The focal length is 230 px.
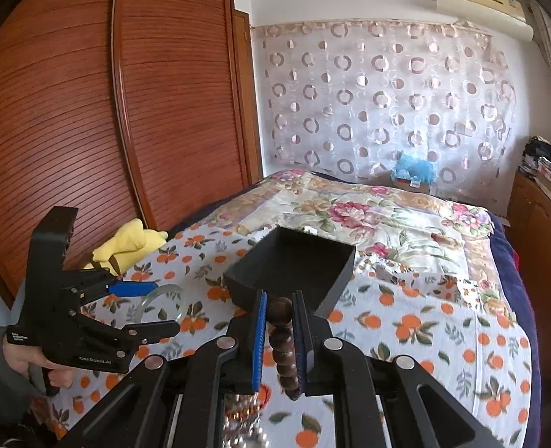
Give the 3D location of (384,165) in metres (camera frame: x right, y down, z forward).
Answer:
(0.939, -0.525, 1.839)

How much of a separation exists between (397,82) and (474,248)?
1419 millimetres

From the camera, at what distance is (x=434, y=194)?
5.337 ft

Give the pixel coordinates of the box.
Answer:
[292,269]

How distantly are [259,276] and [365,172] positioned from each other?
6.194 feet

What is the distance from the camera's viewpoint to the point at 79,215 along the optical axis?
2.130 feet

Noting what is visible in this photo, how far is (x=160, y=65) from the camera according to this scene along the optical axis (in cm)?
75.4

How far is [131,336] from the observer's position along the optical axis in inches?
5.74

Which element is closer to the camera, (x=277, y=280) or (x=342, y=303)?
(x=342, y=303)

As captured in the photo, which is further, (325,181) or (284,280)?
(325,181)

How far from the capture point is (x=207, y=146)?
1131mm

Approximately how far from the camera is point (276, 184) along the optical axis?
1.382 metres

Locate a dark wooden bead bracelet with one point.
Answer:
[284, 349]

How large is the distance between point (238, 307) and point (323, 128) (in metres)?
1.978

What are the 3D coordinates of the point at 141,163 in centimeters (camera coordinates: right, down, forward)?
(-54.9, -25.7, 83.0)

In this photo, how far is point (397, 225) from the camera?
0.958 m

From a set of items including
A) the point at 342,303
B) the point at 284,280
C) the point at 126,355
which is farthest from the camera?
the point at 284,280

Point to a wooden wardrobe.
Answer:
[90, 117]

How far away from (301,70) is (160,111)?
4.840 ft

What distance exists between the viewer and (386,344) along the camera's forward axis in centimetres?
22.2
